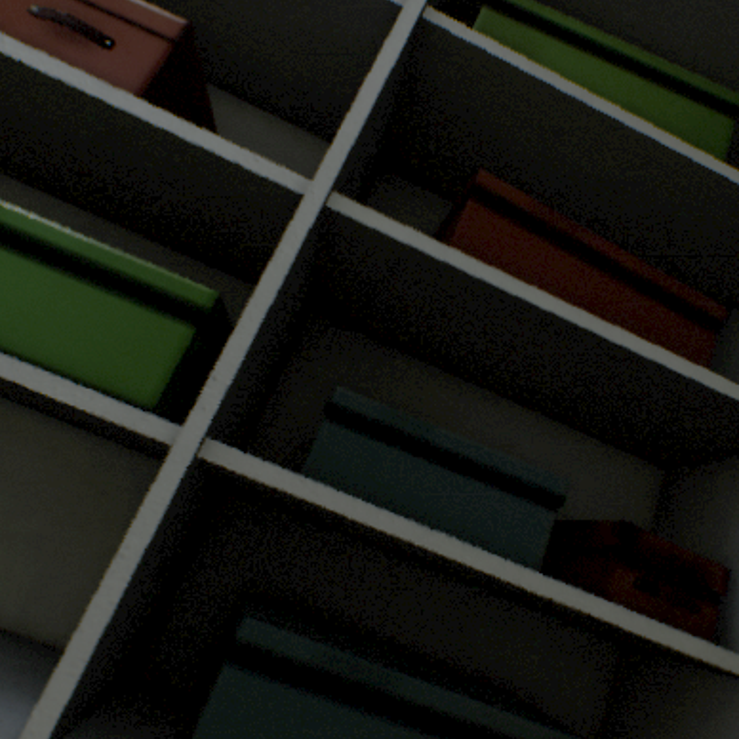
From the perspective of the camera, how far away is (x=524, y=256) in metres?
0.78

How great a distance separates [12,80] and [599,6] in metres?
0.88

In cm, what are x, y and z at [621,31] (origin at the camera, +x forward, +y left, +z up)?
(104, -44, 59)

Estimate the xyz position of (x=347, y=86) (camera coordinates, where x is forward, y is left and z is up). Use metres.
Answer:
(0.96, 0.03, 0.43)

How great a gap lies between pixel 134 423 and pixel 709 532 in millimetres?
775

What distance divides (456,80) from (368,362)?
434 mm

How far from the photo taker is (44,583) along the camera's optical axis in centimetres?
86

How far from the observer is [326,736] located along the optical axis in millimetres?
591

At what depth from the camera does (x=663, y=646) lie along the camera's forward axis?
64 cm

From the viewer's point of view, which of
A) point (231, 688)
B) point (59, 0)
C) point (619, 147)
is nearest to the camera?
point (231, 688)

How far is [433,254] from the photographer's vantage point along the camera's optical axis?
70 centimetres

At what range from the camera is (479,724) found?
0.61 metres

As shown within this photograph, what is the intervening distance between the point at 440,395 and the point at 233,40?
63 centimetres

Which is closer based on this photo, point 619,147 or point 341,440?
point 341,440

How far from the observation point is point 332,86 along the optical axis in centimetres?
98

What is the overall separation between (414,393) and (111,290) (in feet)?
1.60

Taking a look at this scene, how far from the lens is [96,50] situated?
2.39ft

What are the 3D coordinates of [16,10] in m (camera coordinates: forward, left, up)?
(0.73, 0.38, 0.39)

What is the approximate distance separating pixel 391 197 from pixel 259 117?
26 centimetres

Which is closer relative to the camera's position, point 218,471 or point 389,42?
point 218,471

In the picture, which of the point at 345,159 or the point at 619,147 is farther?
the point at 619,147

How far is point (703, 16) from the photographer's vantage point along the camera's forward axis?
3.14 feet

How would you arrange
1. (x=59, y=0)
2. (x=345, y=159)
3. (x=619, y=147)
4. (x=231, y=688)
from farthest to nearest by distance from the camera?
(x=619, y=147) > (x=59, y=0) > (x=345, y=159) > (x=231, y=688)
